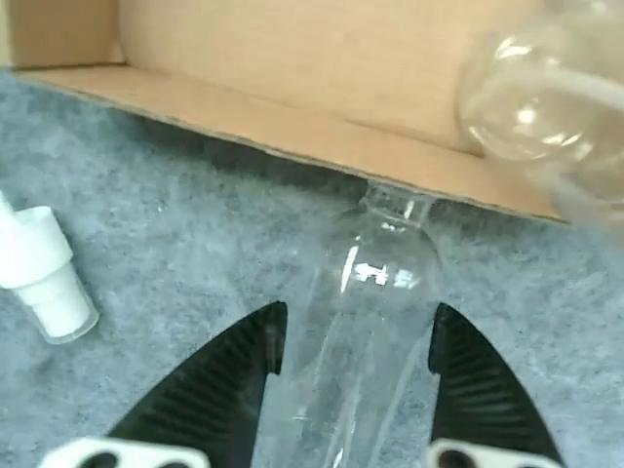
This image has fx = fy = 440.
### Pick the farther one: the surface at (55, 84) or the surface at (523, 351).
the surface at (523, 351)

### Pick the farther one: the surface at (572, 415) or the surface at (420, 117).
the surface at (572, 415)

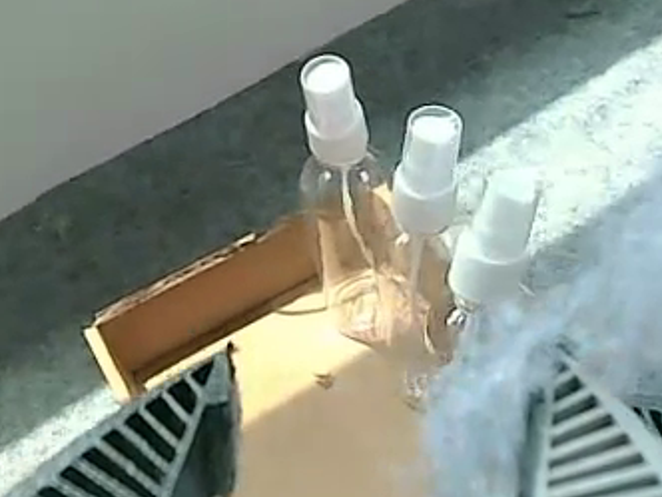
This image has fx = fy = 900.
### Pick the farther one: the surface at (535, 492) or the box seen at (300, 438).
the box seen at (300, 438)

### Pick the farther one: the surface at (330, 386) or the surface at (381, 18).
the surface at (381, 18)

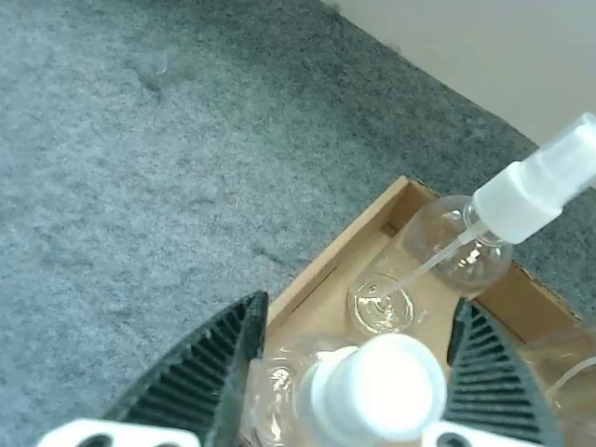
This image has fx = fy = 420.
### Pick the farther one: the cardboard box seen at (327, 257) or the surface at (451, 26).
the surface at (451, 26)

### Pick the farther one: the surface at (245, 175) or the surface at (61, 399).
the surface at (245, 175)

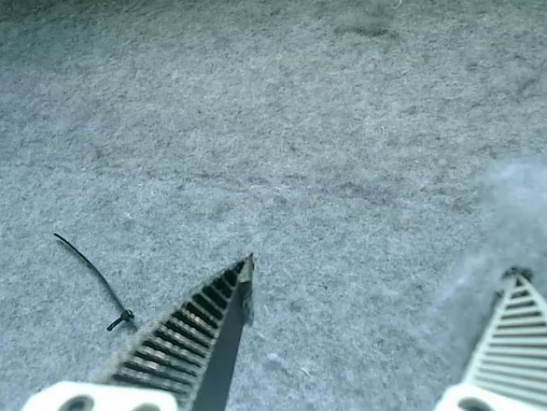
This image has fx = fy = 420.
### Pick the farther one: the surface at (84, 290) or the surface at (301, 30).
the surface at (301, 30)

### Pick the farther one: the surface at (471, 326) or the surface at (511, 361).
the surface at (471, 326)

